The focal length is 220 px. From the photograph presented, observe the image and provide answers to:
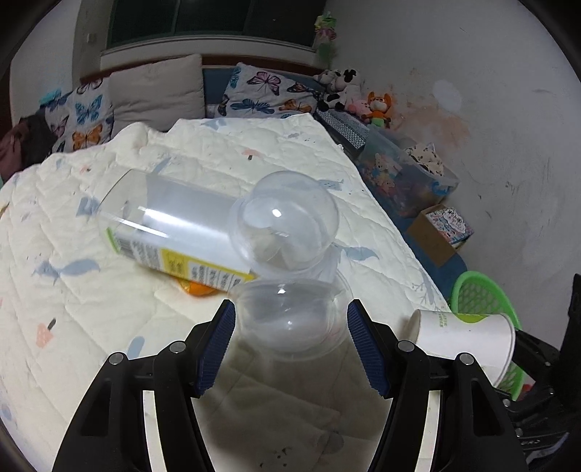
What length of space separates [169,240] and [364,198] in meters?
0.261

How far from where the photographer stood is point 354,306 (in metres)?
0.108

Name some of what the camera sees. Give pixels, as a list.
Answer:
- clear plastic dome lid (290,320)

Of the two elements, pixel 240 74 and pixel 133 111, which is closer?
pixel 133 111

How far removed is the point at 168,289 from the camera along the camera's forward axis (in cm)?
15.5

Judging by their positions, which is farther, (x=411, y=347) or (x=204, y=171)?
(x=204, y=171)

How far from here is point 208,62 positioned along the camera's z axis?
110.5 centimetres

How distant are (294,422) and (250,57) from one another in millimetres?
1914

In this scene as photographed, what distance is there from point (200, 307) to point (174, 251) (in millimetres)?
57

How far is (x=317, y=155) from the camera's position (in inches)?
13.52

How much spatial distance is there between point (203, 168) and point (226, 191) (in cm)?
6.2

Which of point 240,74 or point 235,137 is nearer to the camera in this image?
point 235,137

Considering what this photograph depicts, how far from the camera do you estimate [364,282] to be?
20.2 centimetres

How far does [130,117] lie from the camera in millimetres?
881

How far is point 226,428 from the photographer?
0.101 m

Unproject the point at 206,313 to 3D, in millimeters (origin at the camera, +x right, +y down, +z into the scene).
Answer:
(-61, 49, 151)

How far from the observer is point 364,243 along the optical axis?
0.237m

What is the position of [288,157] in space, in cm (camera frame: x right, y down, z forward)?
(-0.2, -13.9, 32.5)
